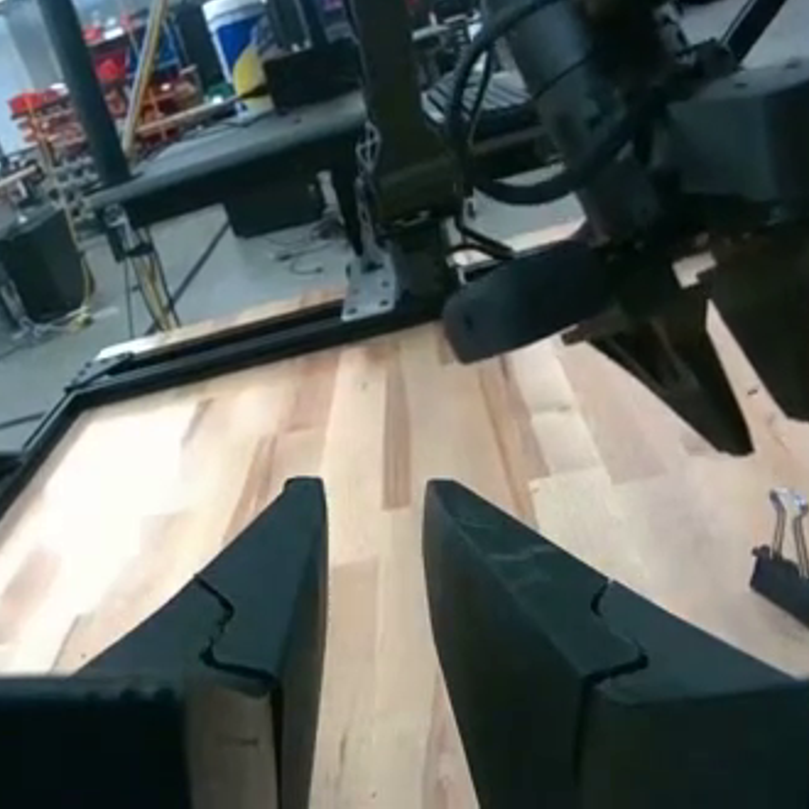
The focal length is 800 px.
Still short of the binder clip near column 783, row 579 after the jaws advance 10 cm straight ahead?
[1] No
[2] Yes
2
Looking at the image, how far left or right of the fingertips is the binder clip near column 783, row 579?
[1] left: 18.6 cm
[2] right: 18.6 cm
2
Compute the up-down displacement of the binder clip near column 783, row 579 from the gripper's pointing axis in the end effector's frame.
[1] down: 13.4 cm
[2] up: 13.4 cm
1
